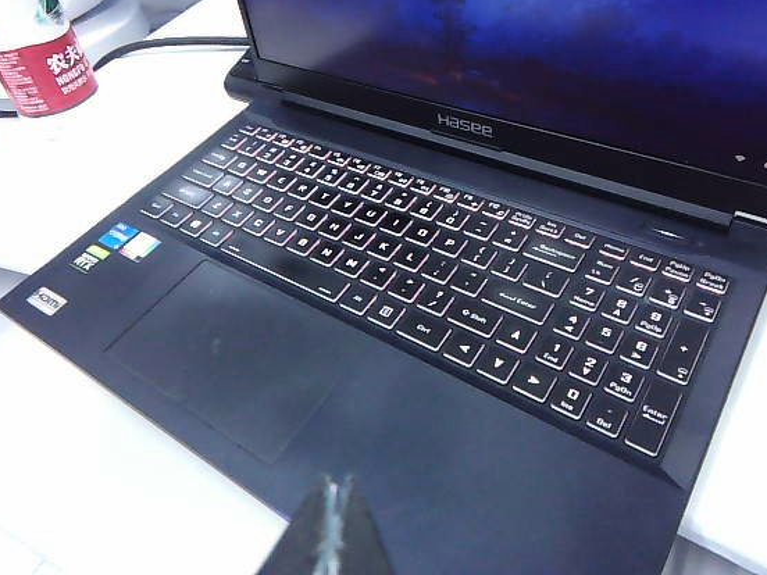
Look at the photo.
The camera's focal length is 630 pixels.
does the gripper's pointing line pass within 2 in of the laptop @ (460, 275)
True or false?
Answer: False.
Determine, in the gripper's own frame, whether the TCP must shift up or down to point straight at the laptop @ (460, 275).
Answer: Down.
